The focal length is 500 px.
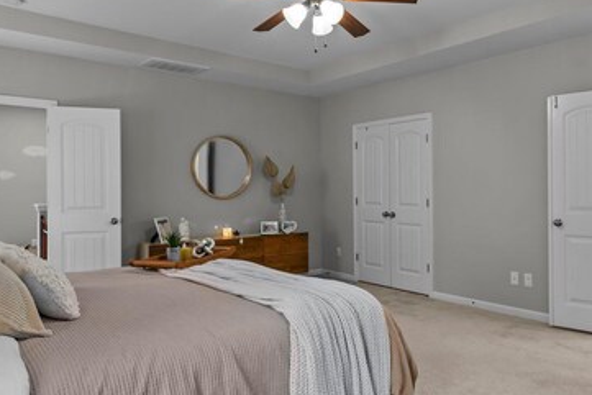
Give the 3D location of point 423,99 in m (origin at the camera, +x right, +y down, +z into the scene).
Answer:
(1.39, -1.07, 5.30)

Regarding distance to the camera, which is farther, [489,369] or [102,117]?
[102,117]

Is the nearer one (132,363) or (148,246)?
(132,363)

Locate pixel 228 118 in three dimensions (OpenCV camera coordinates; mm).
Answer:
(-736, -911, 6059)

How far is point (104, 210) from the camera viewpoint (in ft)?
16.5

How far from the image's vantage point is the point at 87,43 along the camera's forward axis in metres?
4.68

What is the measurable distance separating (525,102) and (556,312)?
1885 millimetres

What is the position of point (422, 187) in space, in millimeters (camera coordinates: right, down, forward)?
(1393, -108, 5377)

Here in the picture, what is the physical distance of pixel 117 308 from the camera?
2202mm

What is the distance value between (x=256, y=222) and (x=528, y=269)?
3280 mm

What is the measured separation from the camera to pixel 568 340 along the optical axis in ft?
11.9

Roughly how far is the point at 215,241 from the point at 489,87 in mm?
3226

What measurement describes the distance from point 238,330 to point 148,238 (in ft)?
12.8

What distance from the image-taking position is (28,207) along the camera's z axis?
19.1ft

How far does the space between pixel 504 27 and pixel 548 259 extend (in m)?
2.02

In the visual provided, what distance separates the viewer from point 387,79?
564 cm

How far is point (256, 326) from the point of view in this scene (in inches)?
75.7

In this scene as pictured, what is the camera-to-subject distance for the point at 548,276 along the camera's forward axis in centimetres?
410

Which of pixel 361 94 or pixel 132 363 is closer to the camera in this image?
pixel 132 363

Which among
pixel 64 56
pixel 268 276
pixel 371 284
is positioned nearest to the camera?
pixel 268 276

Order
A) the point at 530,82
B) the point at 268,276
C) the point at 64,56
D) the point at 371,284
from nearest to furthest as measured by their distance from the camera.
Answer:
the point at 268,276
the point at 530,82
the point at 64,56
the point at 371,284

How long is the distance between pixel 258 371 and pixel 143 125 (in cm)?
416

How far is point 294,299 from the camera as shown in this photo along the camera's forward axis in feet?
6.97
